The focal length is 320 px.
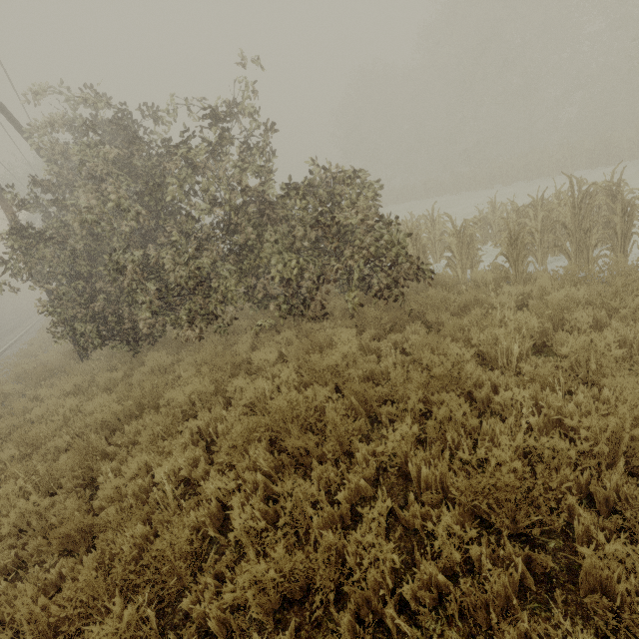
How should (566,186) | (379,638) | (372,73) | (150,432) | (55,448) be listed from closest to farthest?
(379,638) < (150,432) < (55,448) < (566,186) < (372,73)

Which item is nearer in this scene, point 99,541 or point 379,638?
point 379,638

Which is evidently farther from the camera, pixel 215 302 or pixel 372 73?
pixel 372 73

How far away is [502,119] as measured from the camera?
32500 mm

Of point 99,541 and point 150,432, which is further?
point 150,432

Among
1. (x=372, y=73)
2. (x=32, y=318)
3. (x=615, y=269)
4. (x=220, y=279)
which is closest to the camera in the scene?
(x=615, y=269)

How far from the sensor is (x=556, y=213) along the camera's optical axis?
7211mm

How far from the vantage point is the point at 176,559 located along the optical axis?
3061mm

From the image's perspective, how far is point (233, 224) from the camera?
23.8 feet

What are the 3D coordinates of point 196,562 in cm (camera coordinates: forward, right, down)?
(312, -121, 238)

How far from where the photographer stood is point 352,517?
10.6 ft

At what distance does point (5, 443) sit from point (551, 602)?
8467 millimetres

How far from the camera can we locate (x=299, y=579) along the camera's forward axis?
266 cm

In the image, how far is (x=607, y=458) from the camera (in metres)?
2.77

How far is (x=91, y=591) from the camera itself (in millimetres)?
2814

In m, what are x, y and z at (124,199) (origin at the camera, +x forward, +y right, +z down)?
(6.30, -3.85, -2.37)

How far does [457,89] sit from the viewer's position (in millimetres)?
30125

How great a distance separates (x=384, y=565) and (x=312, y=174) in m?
6.57

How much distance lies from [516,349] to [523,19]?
99.5ft

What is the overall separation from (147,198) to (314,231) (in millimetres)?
3637

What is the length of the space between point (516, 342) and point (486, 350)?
40 centimetres

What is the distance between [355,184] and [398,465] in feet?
19.9
